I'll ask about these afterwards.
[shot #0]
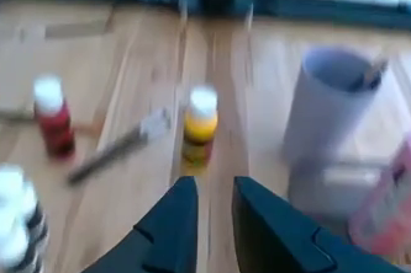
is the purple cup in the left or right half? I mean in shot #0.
right
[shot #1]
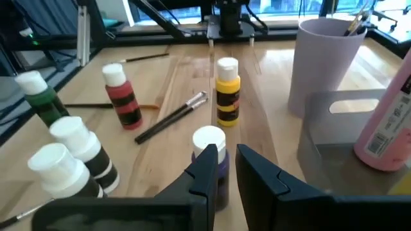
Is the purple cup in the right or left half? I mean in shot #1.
right
